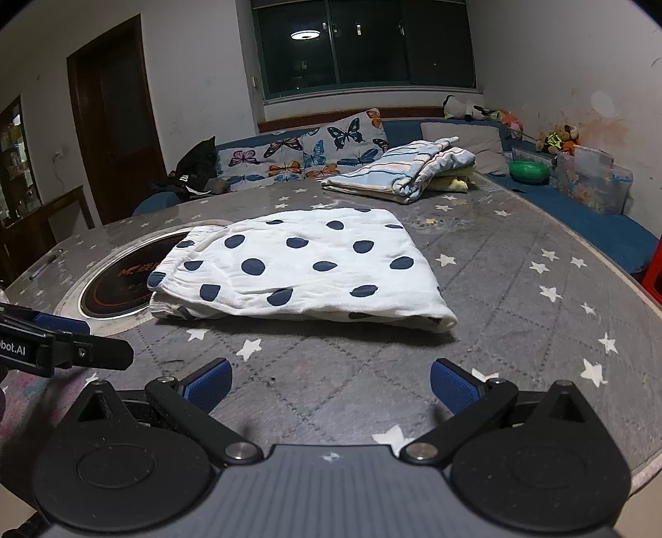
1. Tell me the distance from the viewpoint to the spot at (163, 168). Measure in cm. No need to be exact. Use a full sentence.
In this image, the depth of the spot at (163, 168) is roughly 198 centimetres.
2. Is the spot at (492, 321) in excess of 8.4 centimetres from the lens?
yes
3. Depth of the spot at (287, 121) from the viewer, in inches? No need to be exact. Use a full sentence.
Measured from the camera, the spot at (287, 121) is 83 inches away.
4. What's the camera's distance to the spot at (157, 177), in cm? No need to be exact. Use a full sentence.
From where the picture was taken, the spot at (157, 177) is about 203 centimetres away.
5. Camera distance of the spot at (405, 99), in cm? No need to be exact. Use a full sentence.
Looking through the camera, the spot at (405, 99) is about 221 centimetres away.
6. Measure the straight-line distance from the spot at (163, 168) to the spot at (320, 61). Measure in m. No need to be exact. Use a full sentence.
Taking depth into account, the spot at (163, 168) and the spot at (320, 61) are 1.59 metres apart.
